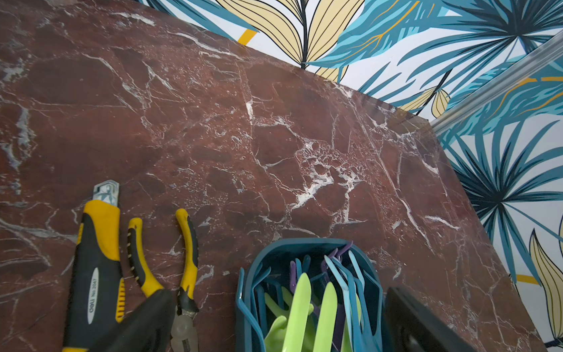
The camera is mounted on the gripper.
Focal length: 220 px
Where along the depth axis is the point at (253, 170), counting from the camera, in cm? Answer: 32.8
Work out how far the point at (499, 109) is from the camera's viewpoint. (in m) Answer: 0.637
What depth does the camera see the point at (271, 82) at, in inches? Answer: 17.2
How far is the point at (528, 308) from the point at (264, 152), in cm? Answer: 73.5
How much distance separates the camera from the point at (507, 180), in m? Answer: 0.609
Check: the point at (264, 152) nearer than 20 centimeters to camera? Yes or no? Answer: no
